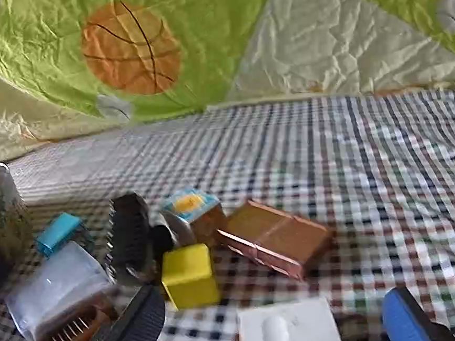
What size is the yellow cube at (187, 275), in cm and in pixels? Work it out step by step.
Real size ≈ 3.7 cm
Opposite edges: (181, 248), (194, 306)
Apparent size = √((194 − 181)² + (306 − 248)²) = 59 px
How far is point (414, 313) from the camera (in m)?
0.09
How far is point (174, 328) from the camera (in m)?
0.18
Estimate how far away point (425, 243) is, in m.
0.20
